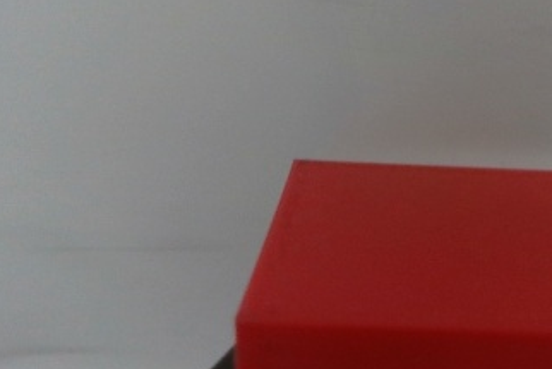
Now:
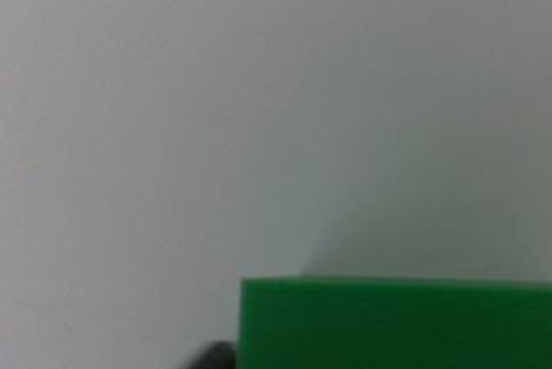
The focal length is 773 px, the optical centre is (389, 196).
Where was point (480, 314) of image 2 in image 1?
moved
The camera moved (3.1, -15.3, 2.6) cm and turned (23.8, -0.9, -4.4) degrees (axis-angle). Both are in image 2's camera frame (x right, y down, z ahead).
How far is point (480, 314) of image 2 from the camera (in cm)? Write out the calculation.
In image 1: it moved, so can't triangulate
Depth ≈ 10.4 cm
